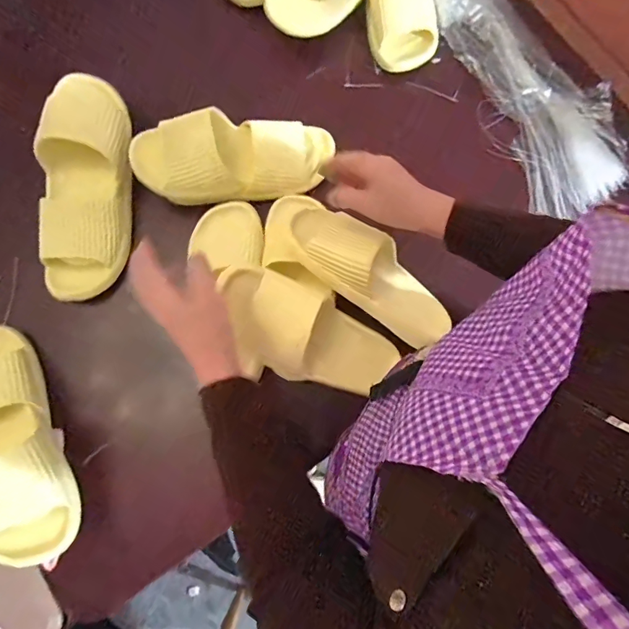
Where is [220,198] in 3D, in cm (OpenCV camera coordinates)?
(-13.1, -16.1, 56.9)

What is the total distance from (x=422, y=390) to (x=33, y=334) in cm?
53.9

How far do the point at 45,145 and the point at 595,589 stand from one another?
0.660 m

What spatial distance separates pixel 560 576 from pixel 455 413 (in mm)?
107

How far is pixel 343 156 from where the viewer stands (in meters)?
0.450

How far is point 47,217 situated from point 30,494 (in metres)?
0.341

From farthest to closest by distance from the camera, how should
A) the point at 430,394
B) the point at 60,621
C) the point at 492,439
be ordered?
1. the point at 60,621
2. the point at 430,394
3. the point at 492,439

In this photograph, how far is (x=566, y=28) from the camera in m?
0.582

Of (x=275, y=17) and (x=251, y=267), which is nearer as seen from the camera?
(x=251, y=267)

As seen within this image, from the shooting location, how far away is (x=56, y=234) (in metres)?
0.542

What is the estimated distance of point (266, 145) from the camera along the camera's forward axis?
1.874 ft

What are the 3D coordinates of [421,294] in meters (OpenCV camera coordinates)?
(0.144, -0.027, 0.548)

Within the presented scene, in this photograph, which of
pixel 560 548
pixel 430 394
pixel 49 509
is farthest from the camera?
pixel 49 509

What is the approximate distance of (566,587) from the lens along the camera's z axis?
0.437ft

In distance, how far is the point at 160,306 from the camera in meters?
0.372

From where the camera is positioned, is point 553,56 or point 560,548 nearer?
point 560,548

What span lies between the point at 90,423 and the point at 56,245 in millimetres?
239

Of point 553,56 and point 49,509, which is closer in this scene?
point 49,509

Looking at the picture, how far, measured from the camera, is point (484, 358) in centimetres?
26.6

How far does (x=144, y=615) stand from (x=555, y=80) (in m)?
1.527

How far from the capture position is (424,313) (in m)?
0.531

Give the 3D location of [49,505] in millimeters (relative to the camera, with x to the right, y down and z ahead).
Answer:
(-289, 209, 448)

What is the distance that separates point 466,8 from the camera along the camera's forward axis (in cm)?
61.9
